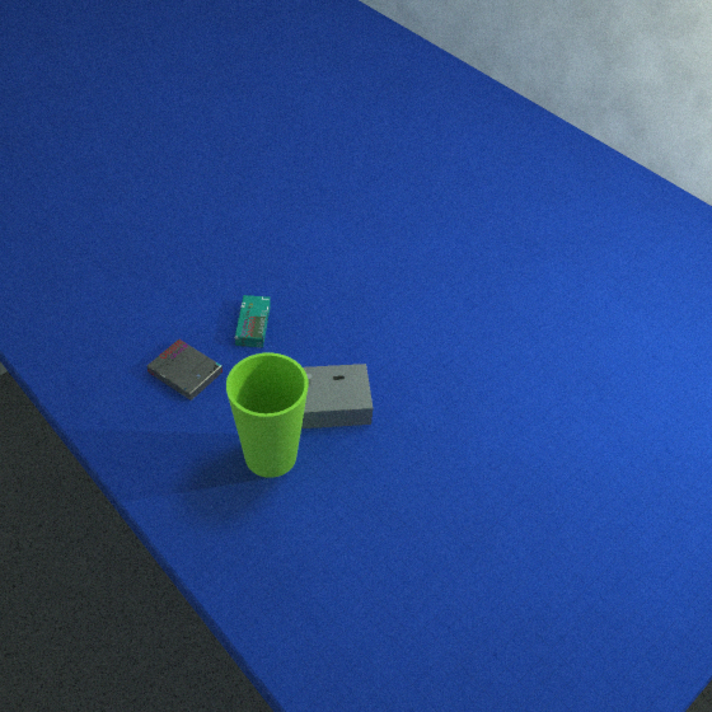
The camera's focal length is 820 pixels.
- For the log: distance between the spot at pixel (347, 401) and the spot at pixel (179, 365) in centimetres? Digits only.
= 16.9
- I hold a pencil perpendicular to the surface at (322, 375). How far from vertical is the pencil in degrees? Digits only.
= 0
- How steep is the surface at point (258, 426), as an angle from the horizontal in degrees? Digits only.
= 84
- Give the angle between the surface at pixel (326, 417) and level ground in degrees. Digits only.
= 89
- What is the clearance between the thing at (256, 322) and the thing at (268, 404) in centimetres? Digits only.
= 10.5
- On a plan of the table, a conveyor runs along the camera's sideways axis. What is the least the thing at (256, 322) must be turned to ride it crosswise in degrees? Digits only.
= 0
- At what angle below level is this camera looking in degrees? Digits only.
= 49
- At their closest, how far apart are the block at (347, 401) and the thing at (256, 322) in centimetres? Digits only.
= 5.7
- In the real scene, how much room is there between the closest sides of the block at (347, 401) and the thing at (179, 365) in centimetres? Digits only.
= 7.3
